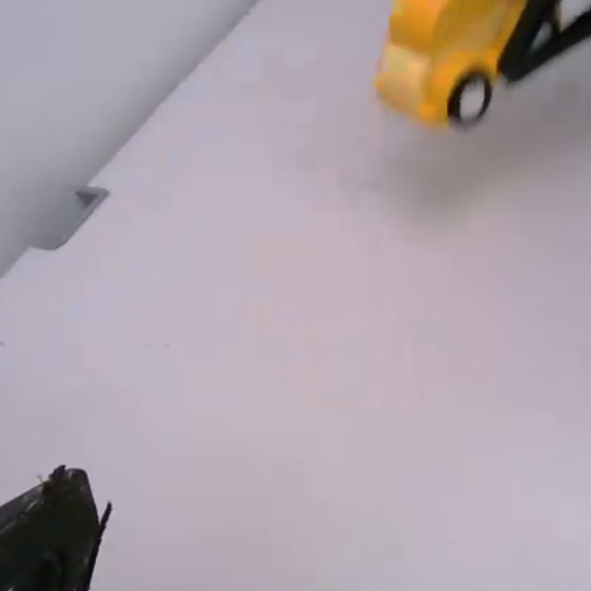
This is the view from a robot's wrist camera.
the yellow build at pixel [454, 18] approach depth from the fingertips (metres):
0.206
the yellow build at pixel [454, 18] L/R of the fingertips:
right
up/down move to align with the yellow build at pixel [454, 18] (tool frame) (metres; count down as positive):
-0.083
